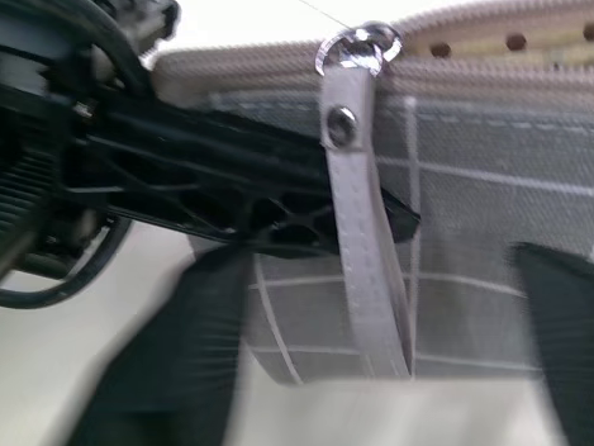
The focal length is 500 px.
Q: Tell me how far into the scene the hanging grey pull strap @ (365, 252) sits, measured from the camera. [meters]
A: 0.098 meters.
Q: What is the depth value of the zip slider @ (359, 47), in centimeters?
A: 9.5 centimeters.
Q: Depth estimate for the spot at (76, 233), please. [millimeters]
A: 107 millimeters.
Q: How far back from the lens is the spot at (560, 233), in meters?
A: 0.116 meters.
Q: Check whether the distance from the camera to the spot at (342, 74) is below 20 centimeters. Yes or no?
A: Yes.
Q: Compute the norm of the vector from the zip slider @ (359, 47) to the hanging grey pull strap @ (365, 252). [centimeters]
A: 4.0 centimeters.
